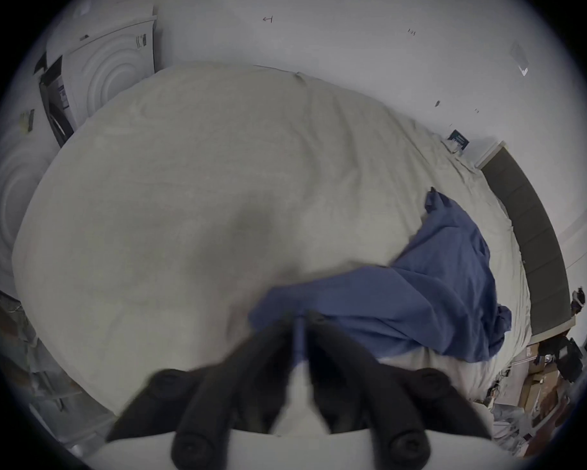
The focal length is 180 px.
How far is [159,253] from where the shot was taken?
17.3 cm

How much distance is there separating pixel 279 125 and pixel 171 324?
37.0cm

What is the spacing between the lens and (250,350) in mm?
66

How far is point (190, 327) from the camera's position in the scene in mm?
150

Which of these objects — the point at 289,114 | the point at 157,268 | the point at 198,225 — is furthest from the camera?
the point at 289,114

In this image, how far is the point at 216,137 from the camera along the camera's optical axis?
273mm

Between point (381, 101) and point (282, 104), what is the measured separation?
715 millimetres

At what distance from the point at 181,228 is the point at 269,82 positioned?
57.3 cm

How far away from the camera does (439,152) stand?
0.570 metres

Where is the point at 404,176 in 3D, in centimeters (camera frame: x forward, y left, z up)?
(35.1, -25.2, 13.2)

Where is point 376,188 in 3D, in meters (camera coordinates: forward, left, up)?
(0.298, -0.148, 0.084)

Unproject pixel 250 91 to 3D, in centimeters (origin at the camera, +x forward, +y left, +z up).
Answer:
(39.3, 12.0, 39.3)

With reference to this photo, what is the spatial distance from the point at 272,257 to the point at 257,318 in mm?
69

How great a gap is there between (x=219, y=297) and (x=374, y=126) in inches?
22.82

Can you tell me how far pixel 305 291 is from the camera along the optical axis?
6.28 inches

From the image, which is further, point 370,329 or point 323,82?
point 323,82

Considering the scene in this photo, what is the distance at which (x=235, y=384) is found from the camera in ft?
0.154

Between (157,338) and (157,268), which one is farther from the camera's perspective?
(157,268)

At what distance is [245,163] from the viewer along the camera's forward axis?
25.6 cm

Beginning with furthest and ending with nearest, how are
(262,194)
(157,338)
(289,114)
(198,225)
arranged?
1. (289,114)
2. (262,194)
3. (198,225)
4. (157,338)

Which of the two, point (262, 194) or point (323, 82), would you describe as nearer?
point (262, 194)

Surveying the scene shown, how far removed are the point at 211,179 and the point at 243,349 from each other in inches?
8.94

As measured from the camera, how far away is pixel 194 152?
0.248 metres
